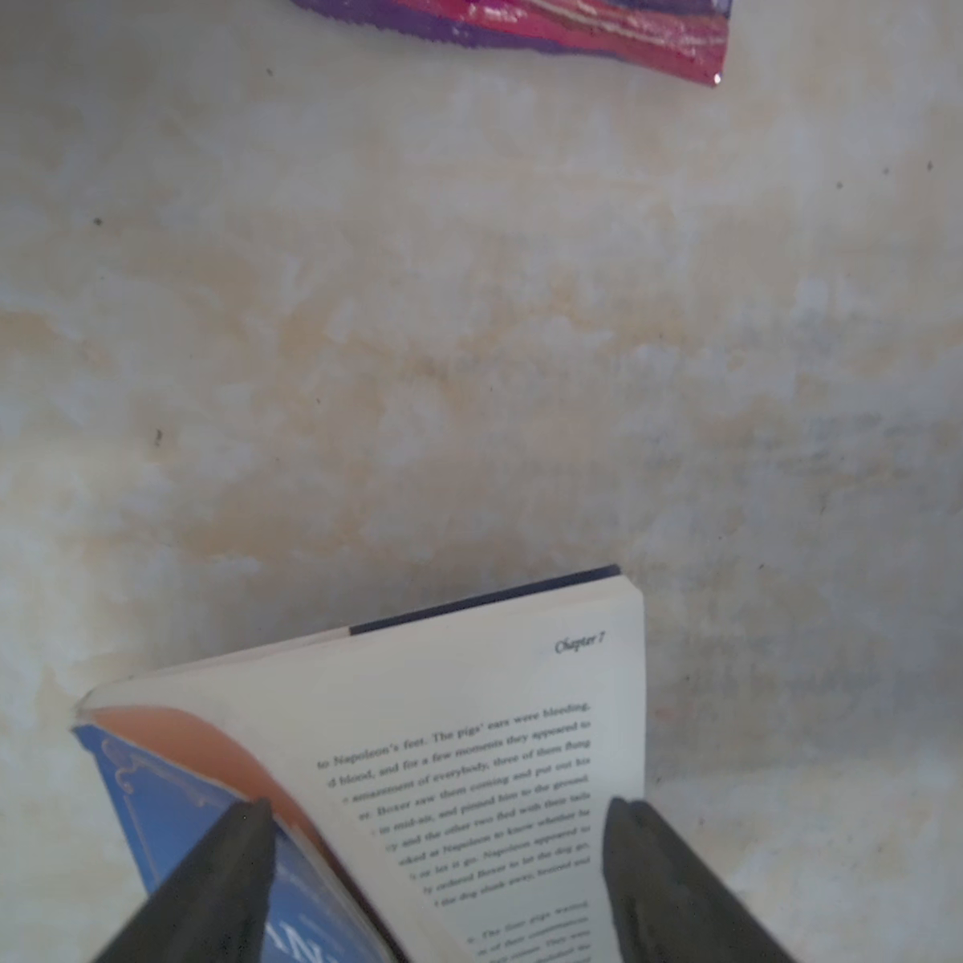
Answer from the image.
hand lateral shift for the snack bag at pixel (550, 30) = right: 1.4 in
Image up/down needed from the tool axis for the snack bag at pixel (550, 30) = up
axial distance tip to the snack bag at pixel (550, 30) = 4.7 in
